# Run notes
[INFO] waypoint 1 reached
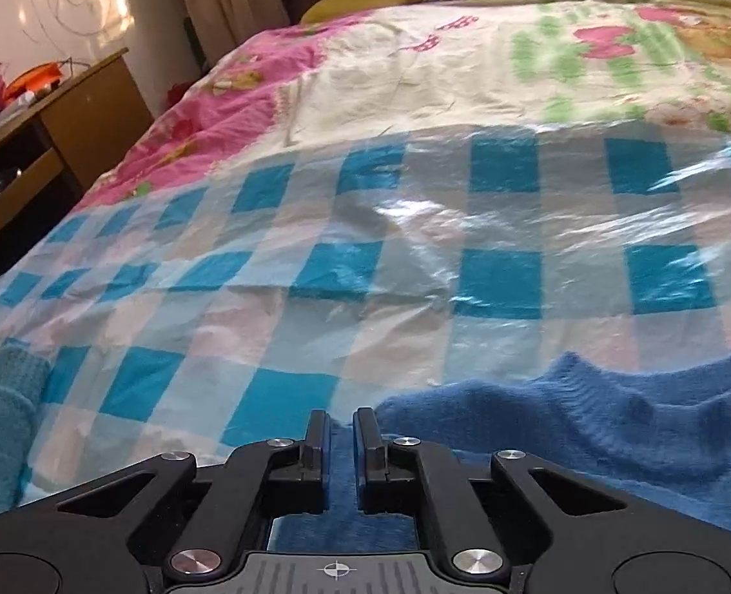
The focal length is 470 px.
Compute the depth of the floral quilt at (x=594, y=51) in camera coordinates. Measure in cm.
54.3 centimetres
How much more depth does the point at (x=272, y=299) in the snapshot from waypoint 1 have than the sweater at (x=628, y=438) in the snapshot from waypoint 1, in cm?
13.7 centimetres
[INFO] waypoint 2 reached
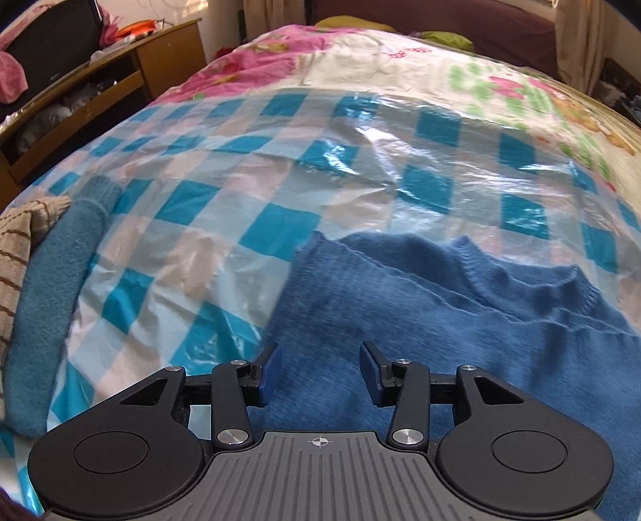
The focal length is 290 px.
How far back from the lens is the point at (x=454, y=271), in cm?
21.1 centimetres
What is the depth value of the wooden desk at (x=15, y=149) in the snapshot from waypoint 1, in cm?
99.6 centimetres
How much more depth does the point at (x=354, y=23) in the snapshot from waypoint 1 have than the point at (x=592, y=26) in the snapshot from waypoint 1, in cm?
28.1 centimetres
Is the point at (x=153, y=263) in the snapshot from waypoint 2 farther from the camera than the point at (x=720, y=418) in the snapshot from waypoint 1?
yep
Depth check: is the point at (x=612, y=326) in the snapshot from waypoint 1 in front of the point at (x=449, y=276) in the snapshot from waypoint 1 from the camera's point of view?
yep
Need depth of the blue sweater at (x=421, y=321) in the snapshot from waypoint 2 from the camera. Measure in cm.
18.6 centimetres
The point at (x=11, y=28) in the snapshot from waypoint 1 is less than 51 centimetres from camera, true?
nope
